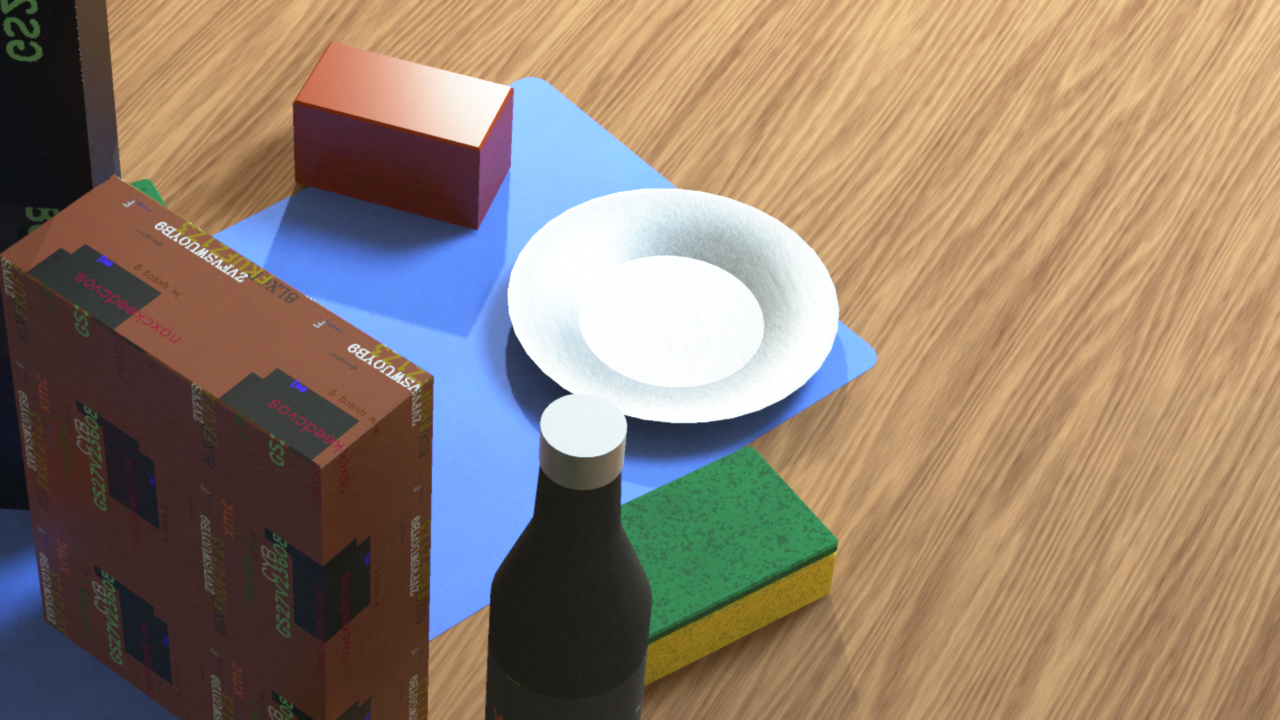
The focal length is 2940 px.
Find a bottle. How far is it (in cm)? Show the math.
Position in the image: (571, 583)
Edges: (507, 555), (639, 561)
Size in pixels = √((639 - 507)² + (561 - 555)²) = 132 px
Real size ≈ 4.8 cm
Depth = focal length · real size / size in pixels = 2940 · 4.8 / 132 = 106.9 cm
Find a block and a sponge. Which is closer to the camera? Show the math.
Block: pixel (403, 135), depth ≈ 138.9 cm
Sponge: pixel (724, 557), depth ≈ 124.0 cm
Comparison: 124.0 < 138.9
Answer: sponge
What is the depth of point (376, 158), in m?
1.405
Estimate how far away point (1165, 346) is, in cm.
139.5
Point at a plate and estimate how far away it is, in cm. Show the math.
Position in the image: (673, 305)
Edges: (509, 306), (837, 306)
Size in pixels = 837 - 509 = 328 px
Real size ≈ 15.3 cm
Depth = focal length · real size / size in pixels = 2940 · 15.3 / 328 = 137.1 cm
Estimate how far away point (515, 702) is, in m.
1.095
